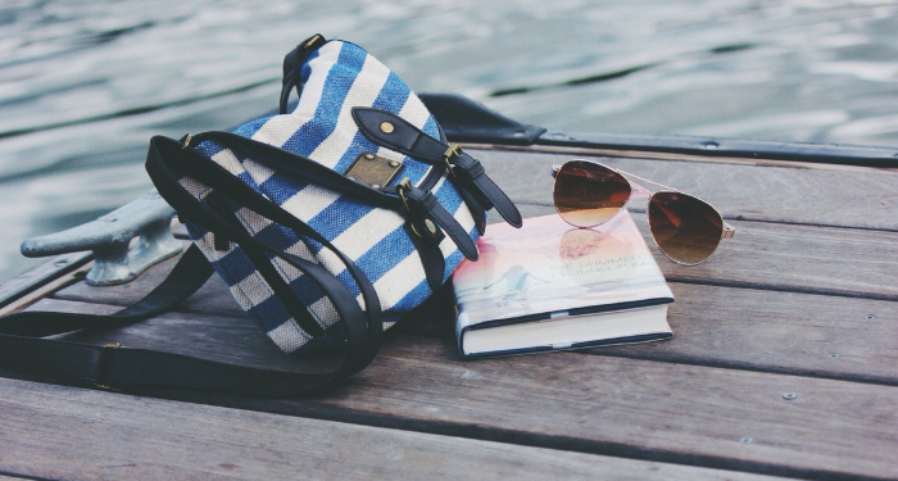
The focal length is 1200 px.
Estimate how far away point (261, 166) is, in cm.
82.0
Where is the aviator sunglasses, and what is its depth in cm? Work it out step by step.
Pixel: (665, 209)
Opposite edges: (552, 176), (731, 236)
Span in the image = sqrt((731 - 552)^2 + (236 - 176)^2) = 189 px
Physical span: about 14.9 cm
Depth = focal length * physical span / span in the image = 1200 * 14.9 / 189 = 94.6 cm
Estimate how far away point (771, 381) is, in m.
0.79
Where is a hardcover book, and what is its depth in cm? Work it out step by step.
Pixel: (561, 290)
Opposite edges: (456, 298), (663, 280)
Span in the image = sqrt((663 - 456)^2 + (298 - 280)^2) = 208 px
Physical span: about 14.7 cm
Depth = focal length * physical span / span in the image = 1200 * 14.7 / 208 = 84.8 cm
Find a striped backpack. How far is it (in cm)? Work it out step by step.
Pixel: (329, 209)
Opposite edges: (205, 376), (429, 114)
Span in the image = sqrt((429 - 205)^2 + (376 - 114)^2) = 345 px
Physical span: about 23.9 cm
Depth = focal length * physical span / span in the image = 1200 * 23.9 / 345 = 83.1 cm
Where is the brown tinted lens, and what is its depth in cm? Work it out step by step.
Pixel: (589, 193)
Opposite edges: (553, 193), (629, 194)
Span in the image = sqrt((629 - 553)^2 + (194 - 193)^2) = 76 px
Physical span: about 6.0 cm
Depth = focal length * physical span / span in the image = 1200 * 6.0 / 76 = 94.7 cm
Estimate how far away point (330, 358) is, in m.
0.85
